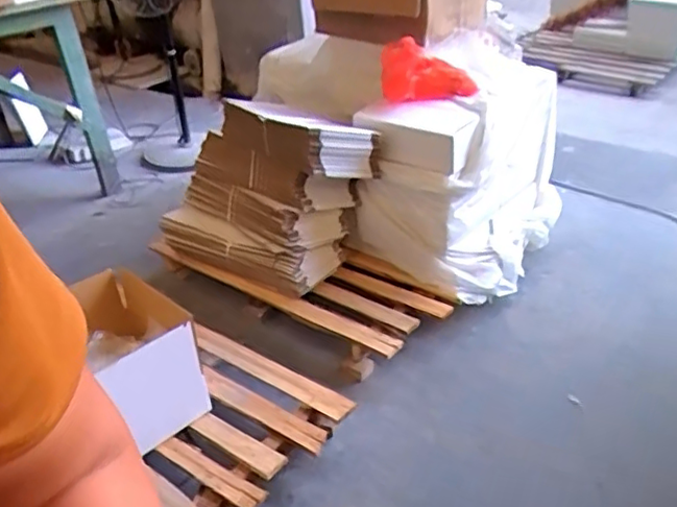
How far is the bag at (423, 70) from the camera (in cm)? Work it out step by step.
Endpoints: (381, 86), (477, 86)
Actual size ≈ 26.0 cm
Apparent size = 477 - 381 = 96 px
Focal length ≈ 640 px
Distance = focal length × actual size / apparent size = 640 × 26.0 / 96 = 173.3 cm
